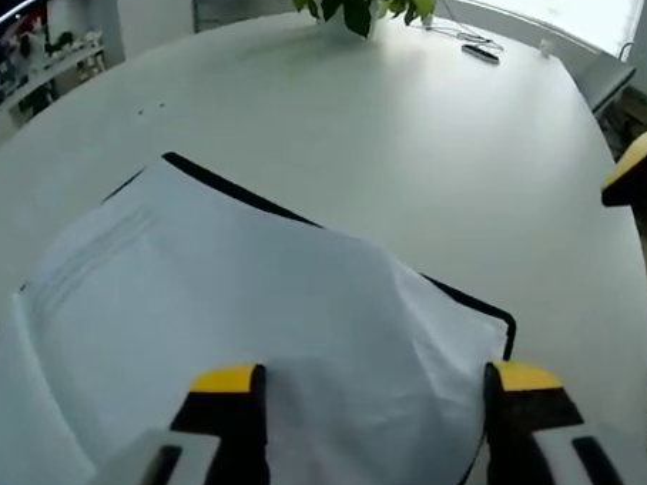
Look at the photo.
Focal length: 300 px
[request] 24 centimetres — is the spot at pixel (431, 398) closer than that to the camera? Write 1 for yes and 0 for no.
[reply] 1
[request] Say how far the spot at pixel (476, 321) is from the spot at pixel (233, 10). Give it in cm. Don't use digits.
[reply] Three hundred thirty-four centimetres
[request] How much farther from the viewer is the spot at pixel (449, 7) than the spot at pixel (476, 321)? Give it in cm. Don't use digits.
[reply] One hundred thirty-two centimetres
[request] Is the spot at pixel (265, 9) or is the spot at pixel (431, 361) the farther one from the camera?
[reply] The spot at pixel (265, 9)
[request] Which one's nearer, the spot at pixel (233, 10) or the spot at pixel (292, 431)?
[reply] The spot at pixel (292, 431)
